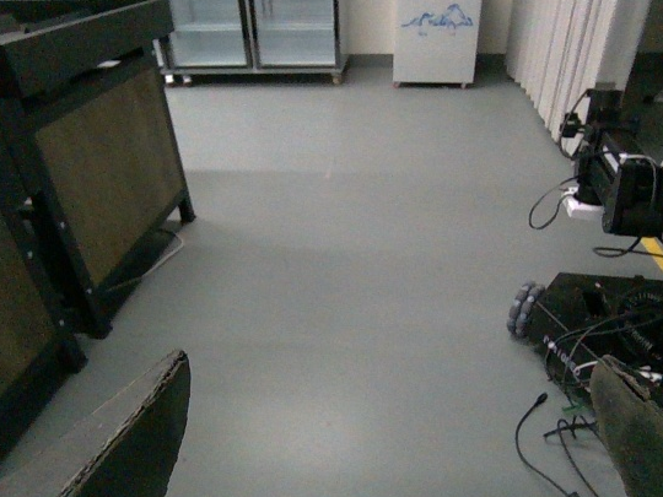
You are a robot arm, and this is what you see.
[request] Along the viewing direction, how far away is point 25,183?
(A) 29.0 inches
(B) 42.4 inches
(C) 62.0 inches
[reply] B
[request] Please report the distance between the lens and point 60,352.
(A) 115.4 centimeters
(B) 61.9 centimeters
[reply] A
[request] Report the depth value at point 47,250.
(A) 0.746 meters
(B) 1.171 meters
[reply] B
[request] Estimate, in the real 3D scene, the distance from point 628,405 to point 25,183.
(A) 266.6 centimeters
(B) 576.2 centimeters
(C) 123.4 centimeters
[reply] C
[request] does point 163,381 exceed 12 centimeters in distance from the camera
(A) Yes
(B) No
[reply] B
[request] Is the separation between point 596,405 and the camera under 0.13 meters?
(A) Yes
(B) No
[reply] A
